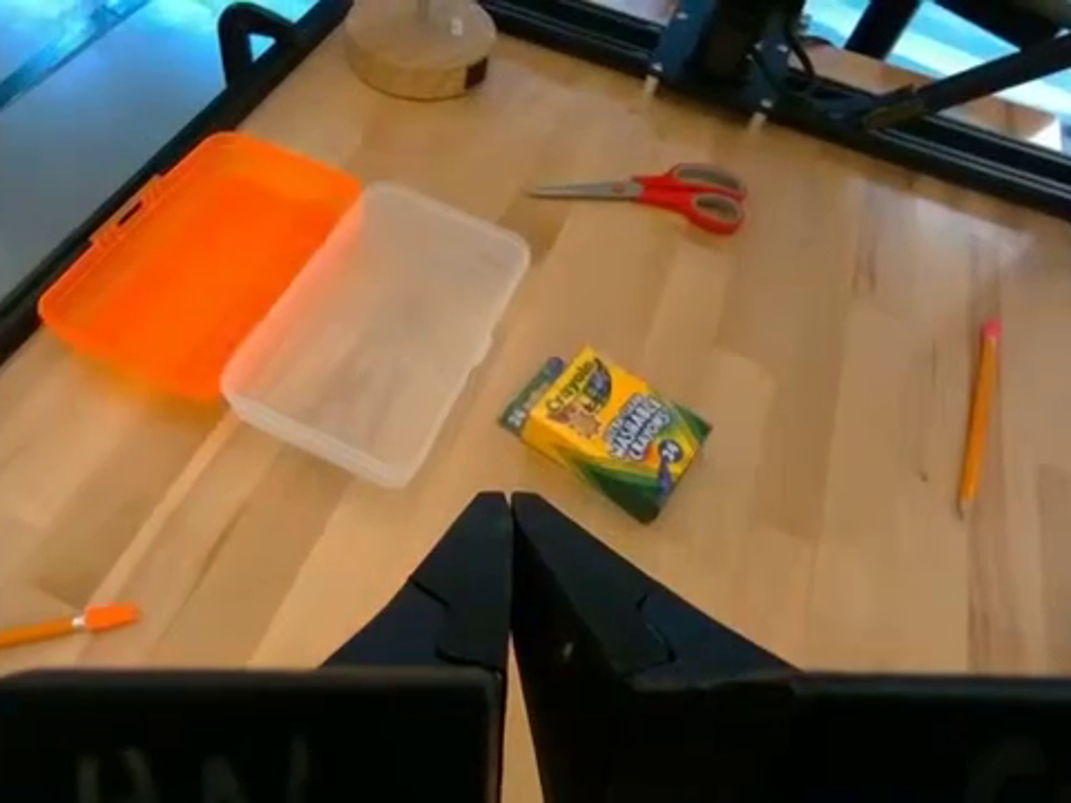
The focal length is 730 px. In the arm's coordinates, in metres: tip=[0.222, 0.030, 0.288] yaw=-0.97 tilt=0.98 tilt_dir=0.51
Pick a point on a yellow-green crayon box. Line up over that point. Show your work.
Yellow-green crayon box: pixel (590, 413)
Going straight down, the gripper lands at: (380, 802)
Error right in the image ~ 0.119 m
Error up in the image ~ 0.213 m
Image right, in the arm's axes = (cos(yaw), sin(yaw)) = (cos(-0.97), sin(-0.97)) = (0.565, -0.825)
Image up, in the arm's axes = (-sin(yaw), cos(yaw)) = (0.825, 0.565)
Move = error right * image right + error up * image up = 0.119 * (0.565, -0.825) + 0.213 * (0.825, 0.565) = (0.243, 0.022) m
Goal = tip + move = (0.222, 0.030) + (0.243, 0.022) = (0.465, 0.052) m
Length of the move = sqrt(0.243**2 + 0.022**2) = 0.244 m
Already lined up (within 0.02 m)? 0.244 >= 0.02, so no
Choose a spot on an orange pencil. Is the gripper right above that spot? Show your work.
Orange pencil: pixel (103, 616)
Going straight down, the gripper lands at: (380, 802)
Error right in the image ~ -0.153 m
Error up in the image ~ 0.087 m
Image right, in the arm's axes = (cos(yaw), sin(yaw)) = (cos(-0.97), sin(-0.97)) = (0.565, -0.825)
Image up, in the arm's axes = (-sin(yaw), cos(yaw)) = (0.825, 0.565)
Move = error right * image right + error up * image up = -0.153 * (0.565, -0.825) + 0.087 * (0.825, 0.565) = (-0.015, 0.175) m
Goal = tip + move = (0.222, 0.030) + (-0.015, 0.175) = (0.207, 0.205) m
Length of the move = sqrt((-0.015)**2 + 0.175**2) = 0.176 m
Lined up (within 0.02 m)? 0.176 >= 0.02, so no
